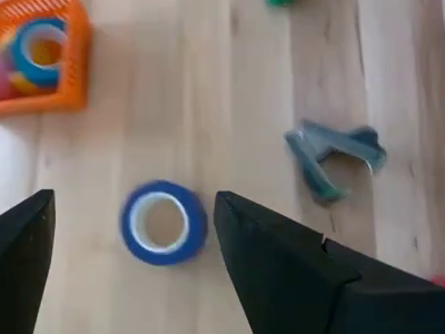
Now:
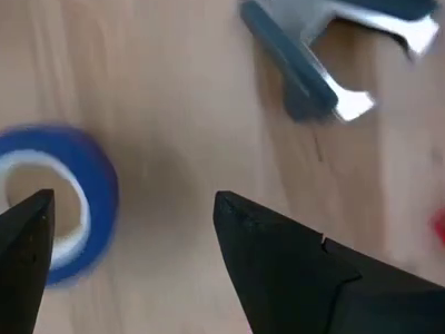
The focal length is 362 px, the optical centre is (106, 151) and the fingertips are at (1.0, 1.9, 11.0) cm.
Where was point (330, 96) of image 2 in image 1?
[324, 187]
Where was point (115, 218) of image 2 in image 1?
[205, 238]
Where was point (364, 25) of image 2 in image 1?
[347, 154]
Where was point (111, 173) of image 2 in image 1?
[203, 212]
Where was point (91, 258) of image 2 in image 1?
[184, 257]
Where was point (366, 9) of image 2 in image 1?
[346, 147]
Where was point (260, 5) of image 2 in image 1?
[294, 138]
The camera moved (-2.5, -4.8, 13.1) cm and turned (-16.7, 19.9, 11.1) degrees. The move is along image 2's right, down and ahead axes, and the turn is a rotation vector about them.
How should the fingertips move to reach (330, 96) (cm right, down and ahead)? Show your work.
Match in image 1: (324, 187)
Lens distortion: small
Without the rotation = (324, 187) rotated by (16.7, -19.9, -11.1) degrees = (174, 55)
Disparity in x = 174 - 330 = -156 px
Pixels from centre = 174 - 106 = 68 px
Depth = (focal length × move right - pixels from centre × move ahead) / disparity = (362 × (-2.5) - 68 × 13.1) / (-156) = (-905 - 890.8) / (-156) = -1795.8 / (-156) = 11.5 cm
Right of the camera = (x - centre x) × depth / focal length = (330 - 106) × 11.5 / 362 = 7.1 cm
Down from the camera = (y - centre y) × depth / focal length = (96 - 151) × 11.5 / 362 = -1.7 cm
From the fingertips = (right, down, depth) - fingertips = (7.1, -1.7, 11.5) - (1.0, 1.9, 11.0) = (6.1, -3.6, 0.5) cm
Between the fingers? no
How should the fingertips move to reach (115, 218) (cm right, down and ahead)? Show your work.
Match in image 1: (205, 238)
Lens distortion: small
Without the rotation = (205, 238) rotated by (16.7, -19.9, -11.1) degrees = (80, 122)
Disparity in y = 122 - 218 = -96 px
Pixels from centre = 122 - 151 = -29 px
Depth = (focal length × move down - pixels from centre × move ahead) / disparity = (362 × (-4.8) - (-29) × 13.1) / (-96) = (-1737.6 - (-379.9)) / (-96) = -1357.7 / (-96) = 14.1 cm
Right of the camera = (x - centre x) × depth / focal length = (115 - 106) × 14.1 / 362 = 0.4 cm
Down from the camera = (y - centre y) × depth / focal length = (218 - 151) × 14.1 / 362 = 2.6 cm
From the fingertips = (right, down, depth) - fingertips = (0.4, 2.6, 14.1) - (1.0, 1.9, 11.0) = (-0.6, 0.7, 3.1) cm
Between the fingers? no
